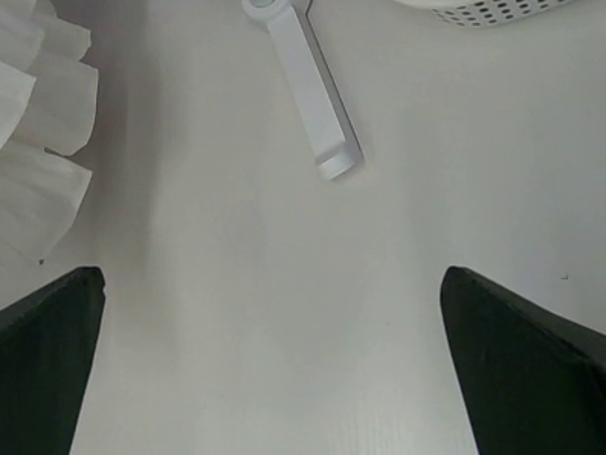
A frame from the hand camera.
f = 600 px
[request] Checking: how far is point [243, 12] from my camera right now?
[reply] about 542 mm
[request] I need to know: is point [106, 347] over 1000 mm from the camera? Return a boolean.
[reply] false
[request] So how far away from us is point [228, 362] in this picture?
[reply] about 477 mm
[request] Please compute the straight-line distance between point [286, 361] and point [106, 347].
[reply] about 192 mm
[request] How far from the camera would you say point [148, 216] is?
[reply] about 552 mm
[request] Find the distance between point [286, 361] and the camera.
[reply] about 453 mm
